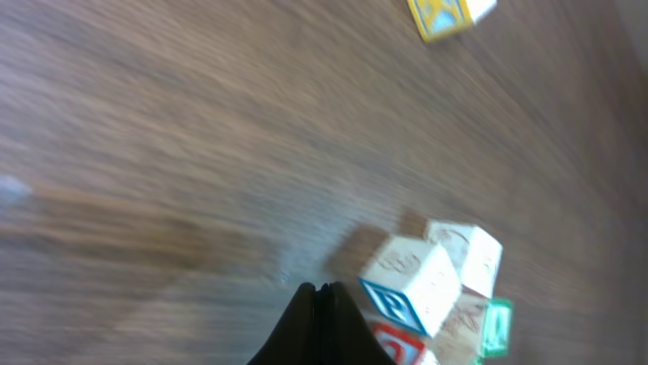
Relative to the camera, the spot at (15, 253) sits at a depth of 8.4cm.
Relative to the camera, the spot at (402, 48) sits at a depth of 17.4cm.
Relative to the camera, the spot at (117, 307) sits at a depth of 9.8cm.
Relative to the camera, the spot at (324, 100) sits at a depth of 14.3cm.
Relative to the camera, the spot at (176, 73) sits at a depth of 10.8cm.
Relative to the camera, the spot at (531, 331) sits at a depth of 27.6cm.
The segment joining the spot at (402, 48) and the spot at (117, 307) has a length of 16.9cm.
